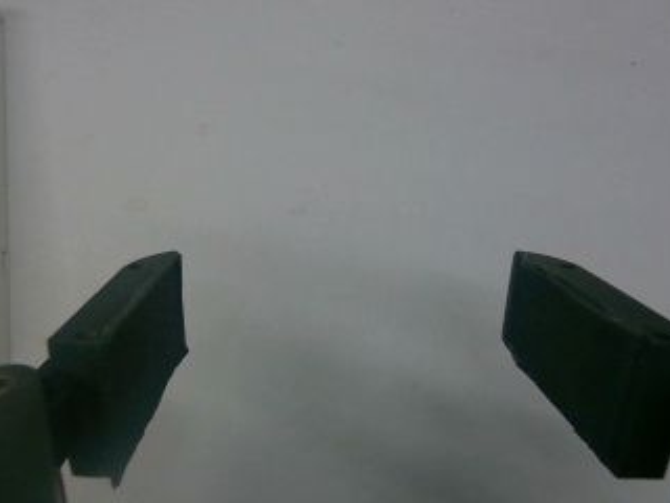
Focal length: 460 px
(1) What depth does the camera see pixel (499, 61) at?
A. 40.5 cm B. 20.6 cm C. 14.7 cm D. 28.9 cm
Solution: B. 20.6 cm
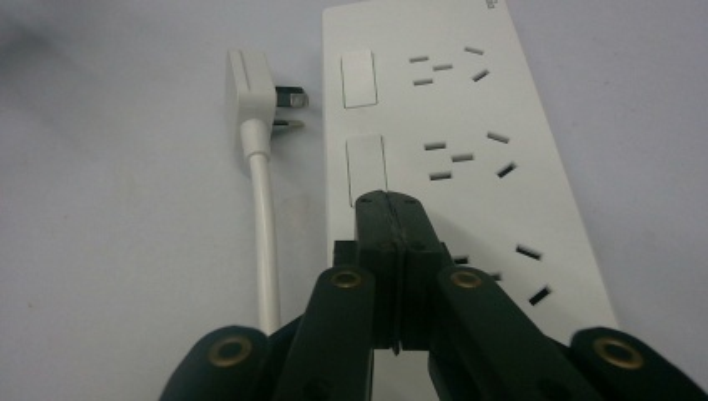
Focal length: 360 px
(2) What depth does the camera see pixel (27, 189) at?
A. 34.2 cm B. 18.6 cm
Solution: B. 18.6 cm
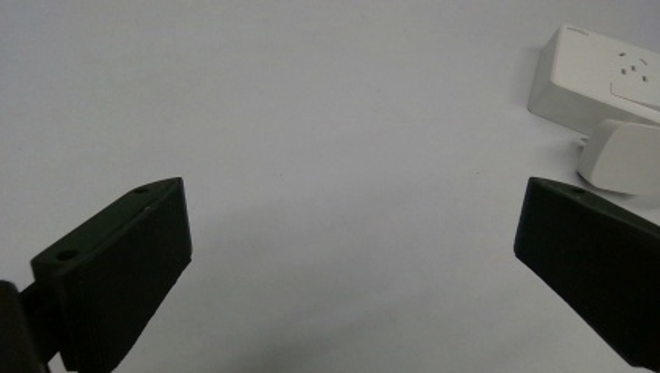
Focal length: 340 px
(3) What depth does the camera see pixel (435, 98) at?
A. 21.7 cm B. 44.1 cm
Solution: A. 21.7 cm
